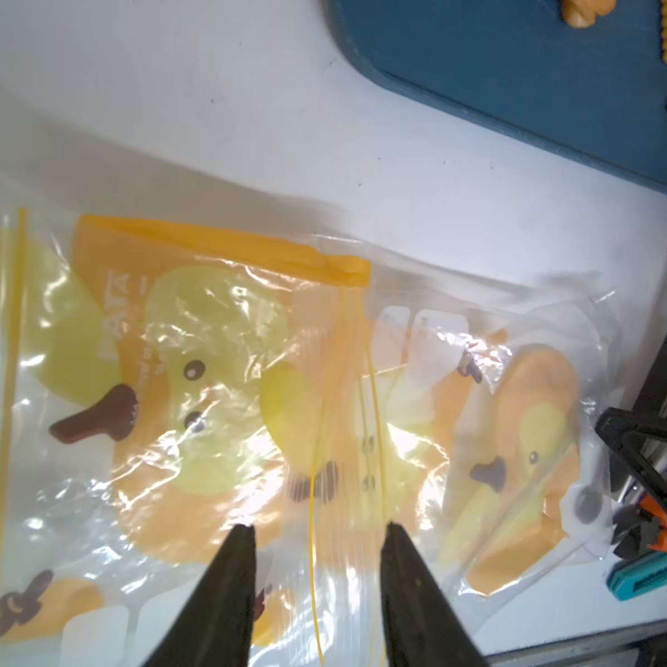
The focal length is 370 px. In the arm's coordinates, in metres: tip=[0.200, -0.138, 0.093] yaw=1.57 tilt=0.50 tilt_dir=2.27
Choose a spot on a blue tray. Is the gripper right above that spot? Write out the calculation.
Blue tray: pixel (574, 91)
Spot straight below the gripper: (261, 442)
Error right in the image ≈ 0.173 m
Error up in the image ≈ 0.150 m
Image right, in the arm's axes = (cos(yaw), sin(yaw)) = (cos(1.57), sin(1.57)) = (0.001, 1.000)
Image up, in the arm's axes = (-sin(yaw), cos(yaw)) = (-1.000, 0.001)
Move = error right · image right + error up · image up = 0.173 · (0.001, 1.000) + 0.150 · (-1.000, 0.001) = (-0.150, 0.173) m
Goal = tip + move = (0.200, -0.138) + (-0.150, 0.173) = (0.050, 0.035) m
Length of the move = √((-0.150)² + 0.173²) = 0.229 m
Lined up (within 0.02 m)? 0.229 ≥ 0.02, so no
